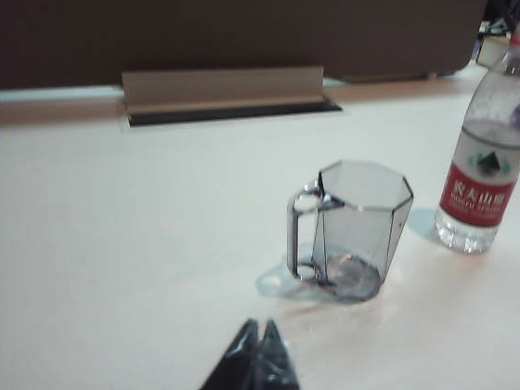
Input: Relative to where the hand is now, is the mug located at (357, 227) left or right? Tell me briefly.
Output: The mug located at (357, 227) lies to the gripper's right.
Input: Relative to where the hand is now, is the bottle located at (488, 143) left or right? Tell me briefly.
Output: The bottle located at (488, 143) lies to the gripper's right.
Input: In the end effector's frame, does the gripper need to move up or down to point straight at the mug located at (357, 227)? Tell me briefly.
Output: Move the gripper down.
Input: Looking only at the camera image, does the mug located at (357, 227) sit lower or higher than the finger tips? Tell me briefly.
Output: The mug located at (357, 227) is higher in the camera image.
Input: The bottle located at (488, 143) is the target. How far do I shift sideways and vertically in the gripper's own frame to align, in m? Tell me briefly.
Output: Move the gripper 0.180 meters right and 0.090 meters down.
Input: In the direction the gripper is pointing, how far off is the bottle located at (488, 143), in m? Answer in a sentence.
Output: Depth-wise, along the approach, the bottle located at (488, 143) lies in front of the fingers by 0.291 meters.
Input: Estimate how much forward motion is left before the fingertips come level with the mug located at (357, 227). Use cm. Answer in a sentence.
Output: For the fingertips to be even with the mug located at (357, 227), the arm must advance 20.3 centimeters.
